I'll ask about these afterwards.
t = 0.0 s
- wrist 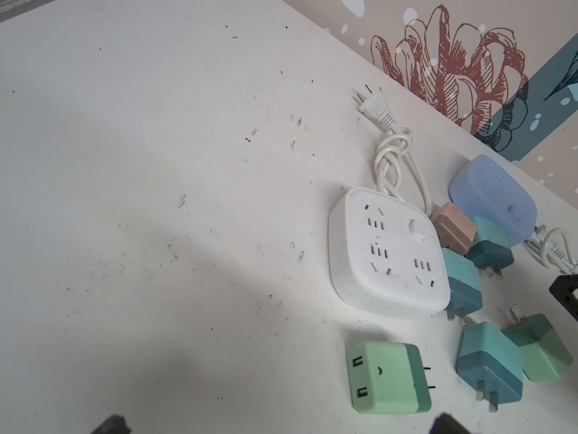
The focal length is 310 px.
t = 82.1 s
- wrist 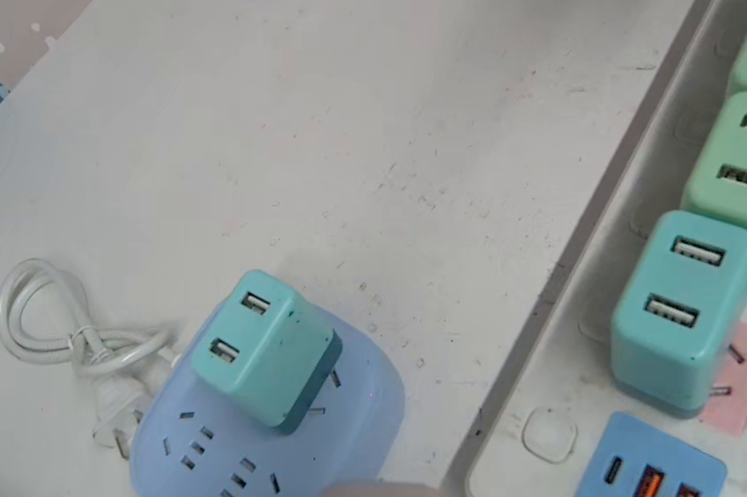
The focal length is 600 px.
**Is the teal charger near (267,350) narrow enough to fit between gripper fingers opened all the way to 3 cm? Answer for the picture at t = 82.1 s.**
no

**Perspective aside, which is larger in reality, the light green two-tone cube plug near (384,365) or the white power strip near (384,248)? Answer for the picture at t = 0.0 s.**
white power strip

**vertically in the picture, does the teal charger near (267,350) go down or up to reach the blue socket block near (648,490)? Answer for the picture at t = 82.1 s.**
down

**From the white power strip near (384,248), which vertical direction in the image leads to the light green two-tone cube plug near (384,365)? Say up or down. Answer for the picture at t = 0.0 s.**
down

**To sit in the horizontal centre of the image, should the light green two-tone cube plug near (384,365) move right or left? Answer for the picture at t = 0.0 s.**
left

